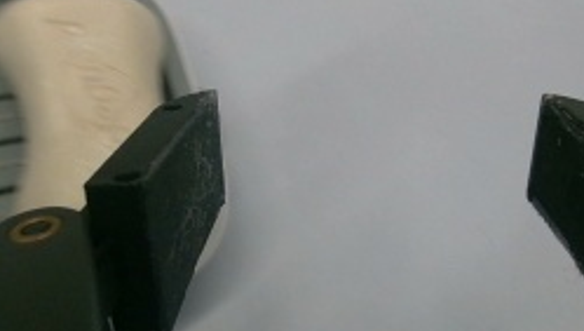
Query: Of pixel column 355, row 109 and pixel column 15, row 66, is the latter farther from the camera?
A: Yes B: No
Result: B
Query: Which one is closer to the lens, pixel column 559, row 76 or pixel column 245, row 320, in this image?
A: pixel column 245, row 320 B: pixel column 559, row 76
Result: A
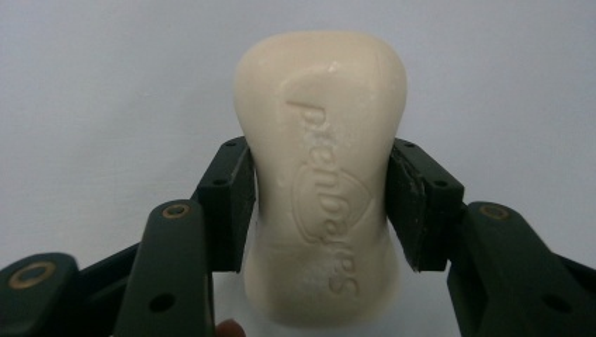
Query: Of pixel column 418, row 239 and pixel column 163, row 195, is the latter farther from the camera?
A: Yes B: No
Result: A
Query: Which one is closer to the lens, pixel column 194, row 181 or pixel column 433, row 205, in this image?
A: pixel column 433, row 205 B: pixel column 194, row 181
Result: A
